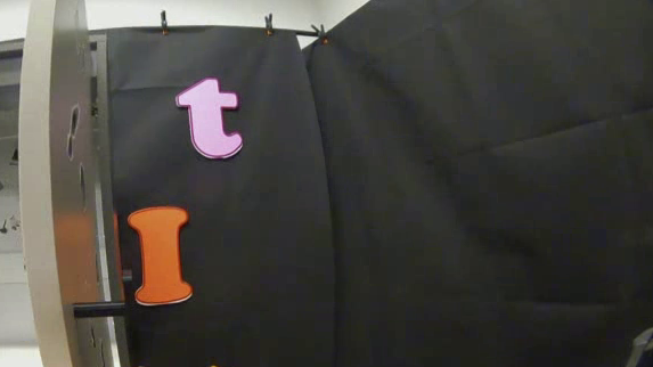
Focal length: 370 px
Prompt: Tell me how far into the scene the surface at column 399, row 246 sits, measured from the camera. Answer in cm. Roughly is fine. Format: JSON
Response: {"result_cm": 96}

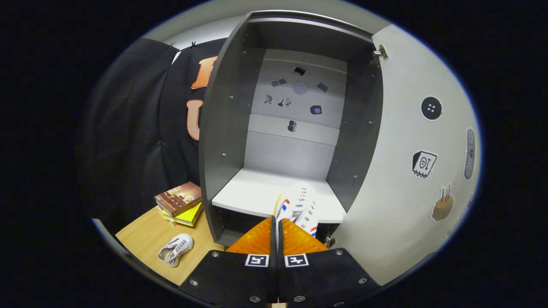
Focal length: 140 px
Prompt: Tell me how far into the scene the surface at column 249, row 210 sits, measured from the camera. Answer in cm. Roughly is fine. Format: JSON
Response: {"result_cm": 29}

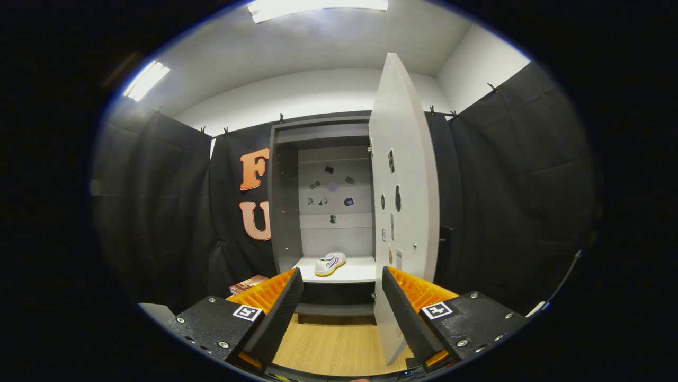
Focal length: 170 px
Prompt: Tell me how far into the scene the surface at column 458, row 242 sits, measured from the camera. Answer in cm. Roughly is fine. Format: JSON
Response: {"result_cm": 90}

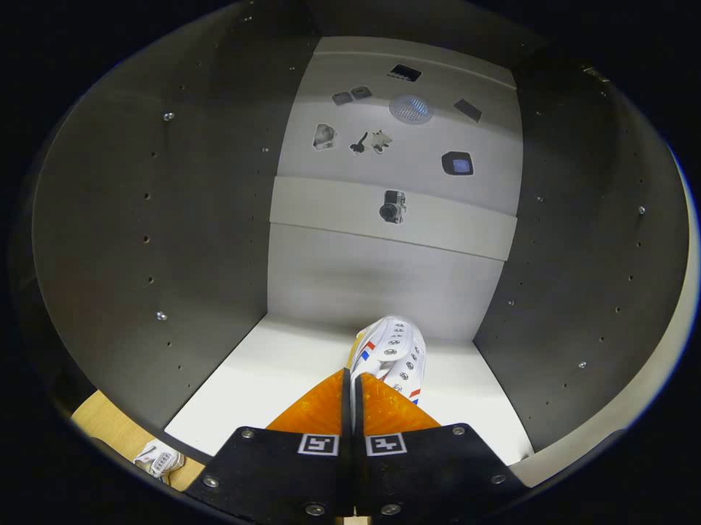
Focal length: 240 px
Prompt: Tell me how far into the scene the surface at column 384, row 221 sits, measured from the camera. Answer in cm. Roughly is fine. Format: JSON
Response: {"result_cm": 29}

